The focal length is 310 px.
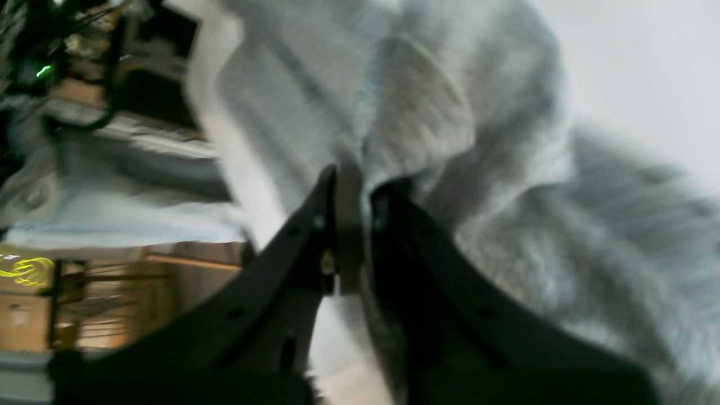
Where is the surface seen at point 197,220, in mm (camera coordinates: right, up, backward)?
(-509, -54, -963)

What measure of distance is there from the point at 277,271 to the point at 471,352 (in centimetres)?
4.3

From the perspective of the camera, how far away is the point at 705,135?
108 millimetres

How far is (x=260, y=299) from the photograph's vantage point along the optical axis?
0.062 m

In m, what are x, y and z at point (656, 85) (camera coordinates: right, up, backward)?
(0.115, 0.046, -0.118)

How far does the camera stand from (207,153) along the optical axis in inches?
38.66

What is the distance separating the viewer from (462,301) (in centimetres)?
6.0

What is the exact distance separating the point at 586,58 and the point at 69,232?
1.117 metres

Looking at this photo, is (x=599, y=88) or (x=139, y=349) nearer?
(x=139, y=349)

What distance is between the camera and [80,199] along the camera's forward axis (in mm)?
820

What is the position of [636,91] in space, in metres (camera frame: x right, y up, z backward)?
(0.111, 0.045, -0.123)

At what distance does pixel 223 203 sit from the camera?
1.000 m

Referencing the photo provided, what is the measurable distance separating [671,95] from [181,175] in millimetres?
1105

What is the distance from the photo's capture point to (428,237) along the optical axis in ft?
0.266

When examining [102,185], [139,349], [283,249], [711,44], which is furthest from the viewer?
[102,185]

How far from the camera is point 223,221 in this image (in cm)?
100.1

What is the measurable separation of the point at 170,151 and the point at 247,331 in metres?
1.062

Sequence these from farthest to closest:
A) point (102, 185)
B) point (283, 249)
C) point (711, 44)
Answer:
point (102, 185), point (711, 44), point (283, 249)

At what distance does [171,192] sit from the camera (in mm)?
943

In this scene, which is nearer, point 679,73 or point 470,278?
point 470,278

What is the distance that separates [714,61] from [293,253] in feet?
0.524

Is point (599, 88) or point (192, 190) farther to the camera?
point (192, 190)

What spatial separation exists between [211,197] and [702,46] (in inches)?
42.86
